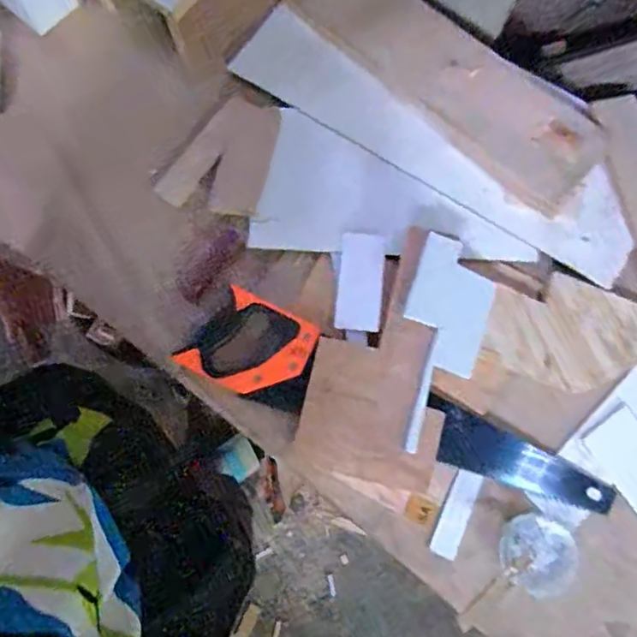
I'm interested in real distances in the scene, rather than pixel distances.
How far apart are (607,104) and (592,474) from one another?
46.1 cm

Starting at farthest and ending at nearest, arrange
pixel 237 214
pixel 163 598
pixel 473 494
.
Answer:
pixel 237 214 > pixel 473 494 > pixel 163 598

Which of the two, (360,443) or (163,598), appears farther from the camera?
(360,443)

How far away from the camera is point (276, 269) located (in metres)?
0.678

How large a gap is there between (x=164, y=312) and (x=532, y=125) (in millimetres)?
511

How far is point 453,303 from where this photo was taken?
63.6 centimetres

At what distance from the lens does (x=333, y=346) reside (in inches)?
25.21

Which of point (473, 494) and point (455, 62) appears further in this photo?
point (455, 62)

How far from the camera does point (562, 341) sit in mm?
654

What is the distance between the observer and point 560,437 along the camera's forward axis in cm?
64.5

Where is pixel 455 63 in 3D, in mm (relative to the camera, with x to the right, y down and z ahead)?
(177, -328, 702)

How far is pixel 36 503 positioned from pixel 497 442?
1.623ft

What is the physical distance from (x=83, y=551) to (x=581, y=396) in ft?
1.816

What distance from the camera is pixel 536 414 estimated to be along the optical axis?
646 mm

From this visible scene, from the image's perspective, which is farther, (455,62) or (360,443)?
(455,62)

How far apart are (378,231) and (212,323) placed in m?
0.233

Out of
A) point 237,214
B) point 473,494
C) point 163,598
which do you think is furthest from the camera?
point 237,214

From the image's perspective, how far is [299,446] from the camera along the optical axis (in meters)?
0.640

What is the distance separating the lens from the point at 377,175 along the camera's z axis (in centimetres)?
69.6

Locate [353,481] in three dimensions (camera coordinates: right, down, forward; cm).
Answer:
(4.0, 19.0, 63.5)

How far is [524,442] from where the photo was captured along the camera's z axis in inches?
25.34

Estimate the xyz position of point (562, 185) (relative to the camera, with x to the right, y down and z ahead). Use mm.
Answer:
(302, -165, 673)

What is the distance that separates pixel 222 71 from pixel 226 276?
29.4 cm
